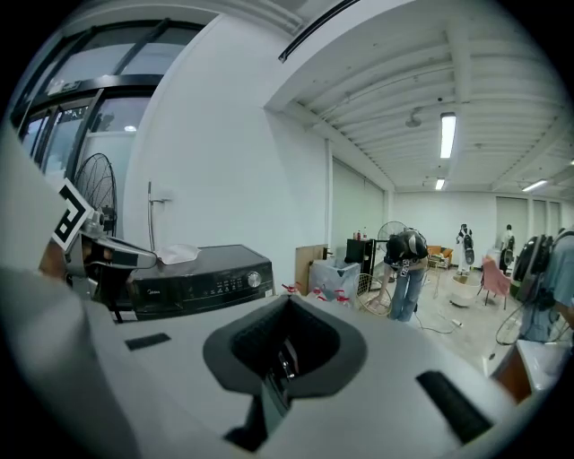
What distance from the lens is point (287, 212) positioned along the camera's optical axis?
63.43 inches

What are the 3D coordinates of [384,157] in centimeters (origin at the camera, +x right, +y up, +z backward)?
(224.1, 170.7, -265.1)

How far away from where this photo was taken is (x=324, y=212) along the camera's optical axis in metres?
2.043

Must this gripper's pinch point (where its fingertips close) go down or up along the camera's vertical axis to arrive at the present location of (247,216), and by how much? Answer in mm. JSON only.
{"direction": "up", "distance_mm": 172}

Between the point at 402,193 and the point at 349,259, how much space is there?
4.774m

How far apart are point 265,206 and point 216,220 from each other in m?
0.517

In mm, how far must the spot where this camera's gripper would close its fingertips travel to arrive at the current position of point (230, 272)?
470

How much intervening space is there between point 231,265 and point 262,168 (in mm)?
1166

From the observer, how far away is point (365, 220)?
10.840 feet

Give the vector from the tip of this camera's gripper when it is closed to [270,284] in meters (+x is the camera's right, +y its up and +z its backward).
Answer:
(-0.090, -0.216, -0.509)

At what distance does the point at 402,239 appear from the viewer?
111.2cm

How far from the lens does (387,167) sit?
3.160m

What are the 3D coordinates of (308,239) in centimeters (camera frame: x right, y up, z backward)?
(23.9, -15.7, -185.2)

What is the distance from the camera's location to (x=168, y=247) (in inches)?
18.88

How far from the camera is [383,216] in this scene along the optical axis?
4.424m

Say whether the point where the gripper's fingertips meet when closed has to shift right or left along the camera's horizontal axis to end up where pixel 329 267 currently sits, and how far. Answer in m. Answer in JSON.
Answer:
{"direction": "right", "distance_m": 0.471}

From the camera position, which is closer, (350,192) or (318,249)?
(318,249)

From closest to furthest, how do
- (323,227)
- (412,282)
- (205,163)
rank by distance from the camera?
(205,163) → (412,282) → (323,227)

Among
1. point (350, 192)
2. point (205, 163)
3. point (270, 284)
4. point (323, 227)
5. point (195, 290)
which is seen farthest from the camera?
point (350, 192)

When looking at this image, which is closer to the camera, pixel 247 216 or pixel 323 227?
pixel 247 216

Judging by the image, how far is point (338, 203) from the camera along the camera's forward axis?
2.486 metres

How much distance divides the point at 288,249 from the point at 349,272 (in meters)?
0.785

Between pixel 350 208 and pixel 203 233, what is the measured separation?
8.880 ft

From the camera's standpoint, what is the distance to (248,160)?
127.1 cm

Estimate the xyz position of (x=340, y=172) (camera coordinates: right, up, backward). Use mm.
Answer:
(997, 1125, -2525)

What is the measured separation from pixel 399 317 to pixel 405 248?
3.442 feet

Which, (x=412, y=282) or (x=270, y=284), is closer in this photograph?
(x=270, y=284)
